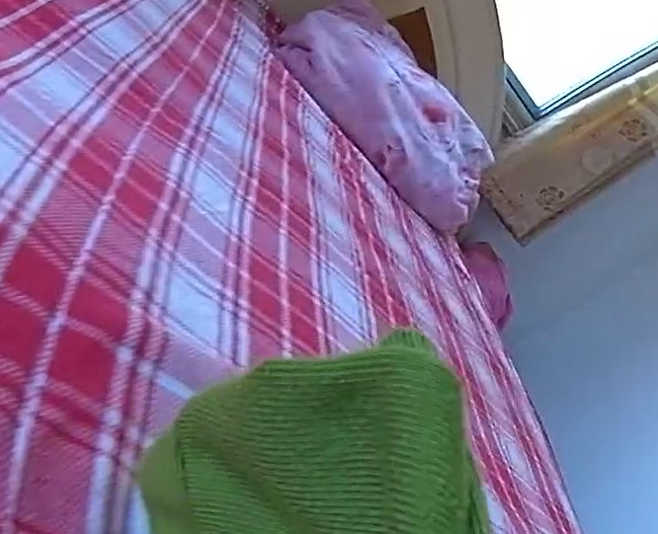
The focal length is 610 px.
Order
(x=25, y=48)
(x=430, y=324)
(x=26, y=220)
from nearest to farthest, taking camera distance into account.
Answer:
(x=26, y=220) < (x=25, y=48) < (x=430, y=324)

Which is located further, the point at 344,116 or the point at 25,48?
the point at 344,116

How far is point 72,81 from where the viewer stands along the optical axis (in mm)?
434

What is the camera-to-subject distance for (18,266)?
26.2 cm

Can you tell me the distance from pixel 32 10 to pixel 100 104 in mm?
135

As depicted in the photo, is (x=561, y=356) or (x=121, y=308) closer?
(x=121, y=308)

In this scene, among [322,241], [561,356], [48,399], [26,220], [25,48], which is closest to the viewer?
[48,399]

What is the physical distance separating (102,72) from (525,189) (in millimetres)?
1474

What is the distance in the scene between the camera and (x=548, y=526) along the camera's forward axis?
647mm

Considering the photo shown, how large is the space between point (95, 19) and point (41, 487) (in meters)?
0.505

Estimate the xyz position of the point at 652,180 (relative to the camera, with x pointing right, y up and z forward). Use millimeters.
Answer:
(1093, 366, 1902)

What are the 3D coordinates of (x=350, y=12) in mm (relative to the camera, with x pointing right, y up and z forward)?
(26, 638, 1407)

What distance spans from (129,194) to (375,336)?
11.53 inches

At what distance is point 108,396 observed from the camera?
0.851 ft

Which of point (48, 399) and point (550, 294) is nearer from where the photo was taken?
point (48, 399)

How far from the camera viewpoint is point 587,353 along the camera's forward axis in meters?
2.029

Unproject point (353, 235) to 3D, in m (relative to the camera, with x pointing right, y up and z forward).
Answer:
(0.029, 0.039, 0.752)

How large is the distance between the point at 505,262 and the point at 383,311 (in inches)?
58.54

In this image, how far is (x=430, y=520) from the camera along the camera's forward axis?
0.098 metres

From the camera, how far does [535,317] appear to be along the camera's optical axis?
220.0cm

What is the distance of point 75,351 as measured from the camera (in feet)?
0.852

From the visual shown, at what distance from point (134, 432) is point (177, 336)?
0.076 metres

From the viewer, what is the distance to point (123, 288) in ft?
1.047
